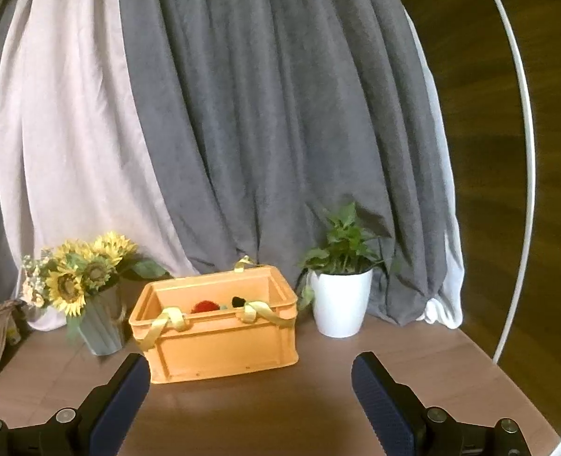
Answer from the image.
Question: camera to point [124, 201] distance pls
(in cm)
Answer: 59.7 centimeters

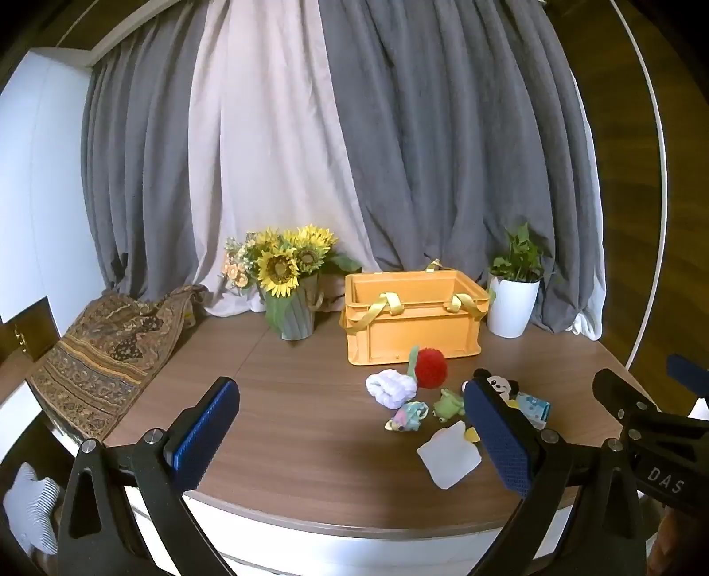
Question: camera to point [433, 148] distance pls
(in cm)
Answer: 59.6 centimeters

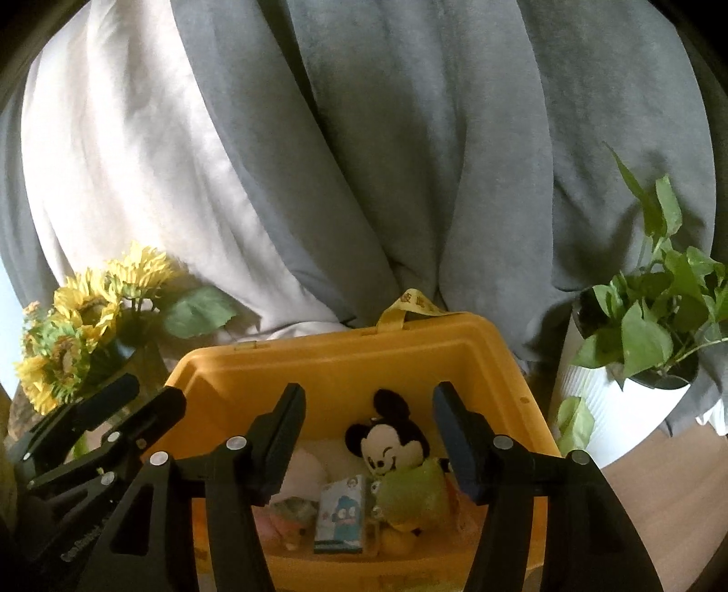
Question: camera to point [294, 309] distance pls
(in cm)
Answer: 35.8 centimeters

